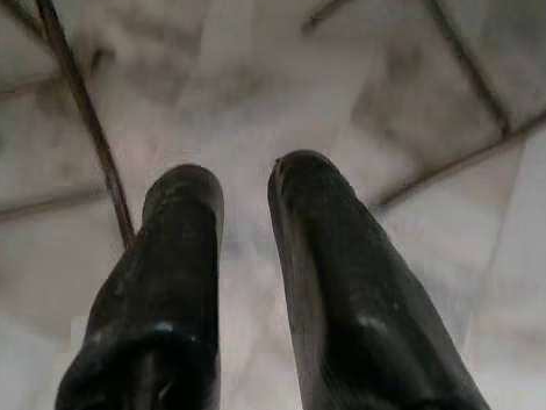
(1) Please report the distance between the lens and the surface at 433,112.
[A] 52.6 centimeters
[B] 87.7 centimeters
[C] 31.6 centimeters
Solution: [B] 87.7 centimeters
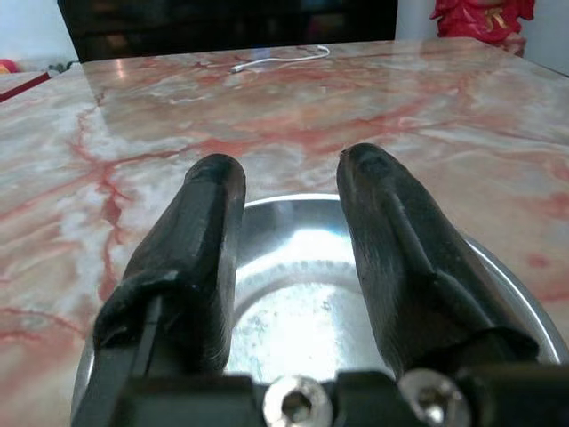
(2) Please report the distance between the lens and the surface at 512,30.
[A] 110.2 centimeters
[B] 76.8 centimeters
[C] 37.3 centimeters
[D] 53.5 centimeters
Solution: [A] 110.2 centimeters
